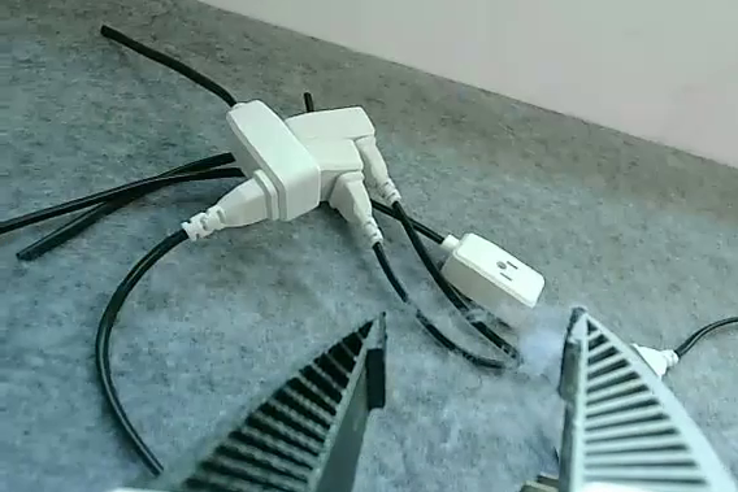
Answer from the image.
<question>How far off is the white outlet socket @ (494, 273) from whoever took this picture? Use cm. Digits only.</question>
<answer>28.7</answer>
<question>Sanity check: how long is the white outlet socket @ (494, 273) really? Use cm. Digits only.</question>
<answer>5.5</answer>
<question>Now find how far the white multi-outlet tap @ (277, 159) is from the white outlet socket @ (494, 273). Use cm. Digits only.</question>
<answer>11.6</answer>
